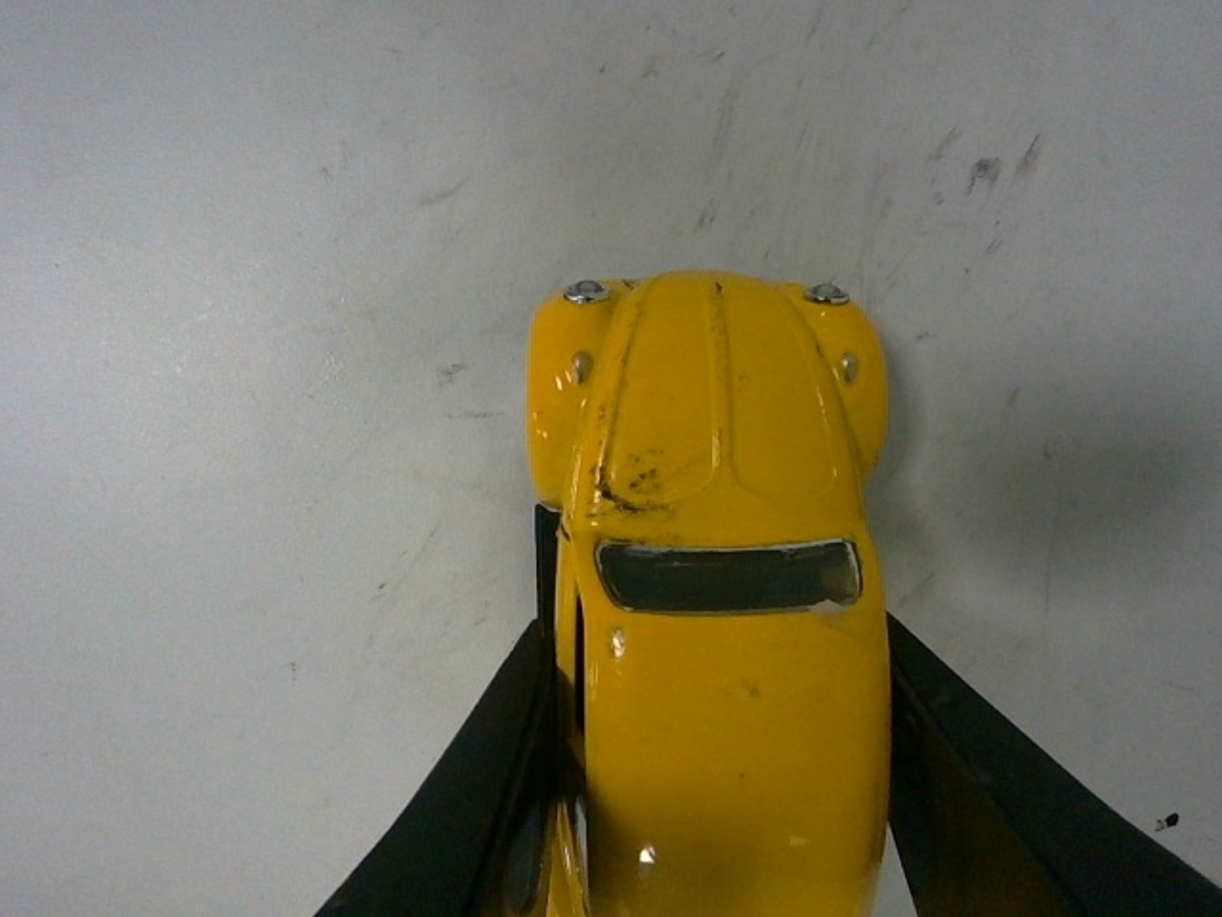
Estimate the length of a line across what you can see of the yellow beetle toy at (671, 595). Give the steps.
Real size ≈ 3.5 cm
Edge pixels: (556, 597), (883, 593)
Size in pixels = √((883 - 556)² + (597 - 593)²) = 327 px
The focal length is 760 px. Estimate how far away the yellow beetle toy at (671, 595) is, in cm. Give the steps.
Distance = focal length × real size / size in pixels = 760 × 3.5 / 327 = 8.1 cm
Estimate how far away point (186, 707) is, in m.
0.11
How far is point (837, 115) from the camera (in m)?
0.11
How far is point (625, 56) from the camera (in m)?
0.10
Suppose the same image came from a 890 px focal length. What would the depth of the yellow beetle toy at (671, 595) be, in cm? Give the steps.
Distance = focal length × real size / size in pixels = 890 × 3.5 / 327 = 9.5 cm
